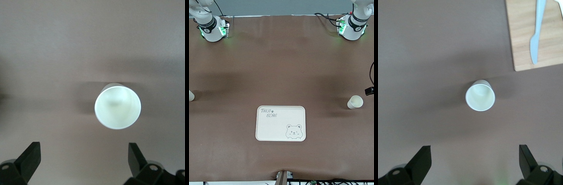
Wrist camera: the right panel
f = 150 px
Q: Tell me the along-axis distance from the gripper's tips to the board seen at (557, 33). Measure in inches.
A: 10 in along the approach axis.
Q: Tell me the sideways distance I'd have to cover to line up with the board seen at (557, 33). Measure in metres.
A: It comes to 0.21 m right.
